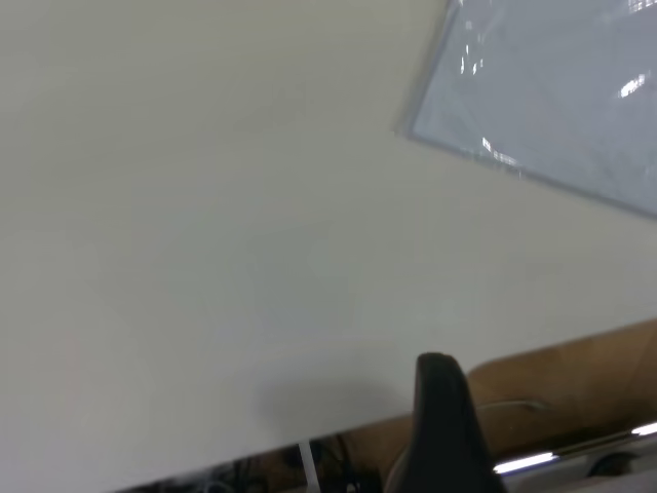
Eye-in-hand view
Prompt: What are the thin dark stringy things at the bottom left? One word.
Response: Cables

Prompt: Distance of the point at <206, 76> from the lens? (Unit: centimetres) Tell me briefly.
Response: The depth of the point at <206, 76> is 57.6 centimetres.

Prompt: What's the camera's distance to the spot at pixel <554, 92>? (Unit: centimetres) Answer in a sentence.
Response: The spot at pixel <554, 92> is at a depth of 56.0 centimetres.

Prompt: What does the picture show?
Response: A blurry close view of a pale, plain surface with a shiny grey item at the top right, a dark finger-like shape at the bottom, and brown material and cables beyond the edge.

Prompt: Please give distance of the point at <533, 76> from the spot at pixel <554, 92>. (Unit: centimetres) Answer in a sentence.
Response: In the real scene, the point at <533, 76> and the spot at pixel <554, 92> are separated by 2.4 centimetres, point to point.

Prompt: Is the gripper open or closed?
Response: It's unclear, since only one dark finger-like shape is visible at the bottom edge.

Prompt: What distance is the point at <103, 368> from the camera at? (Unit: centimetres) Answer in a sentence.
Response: Seen from the camera, the point at <103, 368> lies at a depth of 54.3 centimetres.

